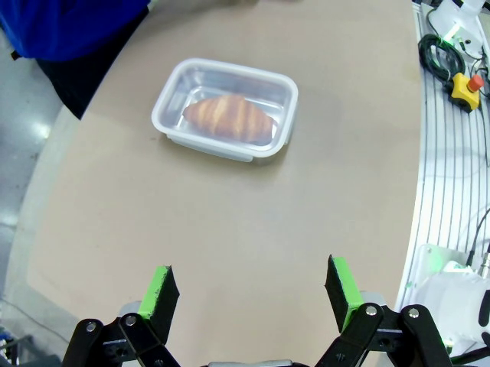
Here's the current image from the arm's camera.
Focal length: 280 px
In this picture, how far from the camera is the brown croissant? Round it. approx. 15 inches
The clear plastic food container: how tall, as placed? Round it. approx. 2 inches
